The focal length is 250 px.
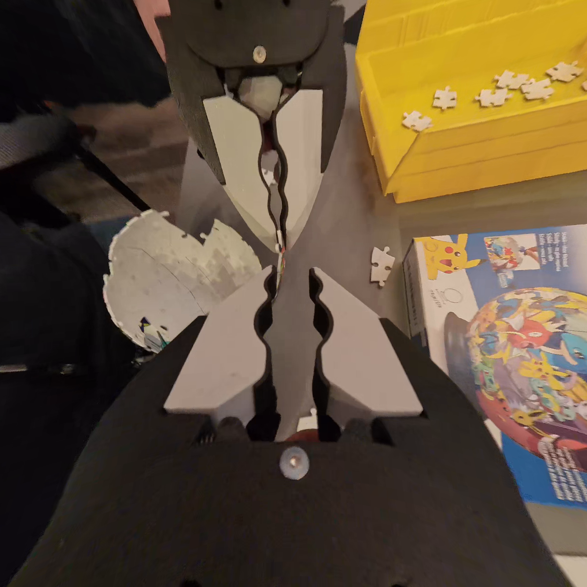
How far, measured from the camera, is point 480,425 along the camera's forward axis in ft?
0.198

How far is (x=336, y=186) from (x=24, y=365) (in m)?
0.361

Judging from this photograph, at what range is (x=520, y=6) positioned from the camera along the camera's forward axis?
27.7 centimetres

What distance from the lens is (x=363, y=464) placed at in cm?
4.9

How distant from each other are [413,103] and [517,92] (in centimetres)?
11.9

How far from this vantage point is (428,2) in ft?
0.887

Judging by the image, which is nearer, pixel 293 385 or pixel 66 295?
pixel 293 385

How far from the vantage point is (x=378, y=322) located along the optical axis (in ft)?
0.303

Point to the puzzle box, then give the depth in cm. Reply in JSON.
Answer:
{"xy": [508, 349], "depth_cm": 17.9}

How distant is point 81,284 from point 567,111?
48.8cm

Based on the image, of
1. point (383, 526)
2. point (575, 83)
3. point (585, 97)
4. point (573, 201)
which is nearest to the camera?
point (383, 526)

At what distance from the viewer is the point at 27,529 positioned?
0.672 feet

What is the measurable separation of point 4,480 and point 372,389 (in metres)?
0.294

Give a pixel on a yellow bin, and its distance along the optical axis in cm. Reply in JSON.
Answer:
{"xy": [476, 171], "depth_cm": 24.3}

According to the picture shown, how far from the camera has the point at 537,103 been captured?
0.968 ft

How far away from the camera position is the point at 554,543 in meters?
0.177

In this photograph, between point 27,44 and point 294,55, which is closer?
point 294,55

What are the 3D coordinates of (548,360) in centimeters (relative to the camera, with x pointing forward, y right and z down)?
(17.2, 17.8, 4.7)

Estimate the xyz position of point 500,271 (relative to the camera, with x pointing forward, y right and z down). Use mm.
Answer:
(197, 166, -18)
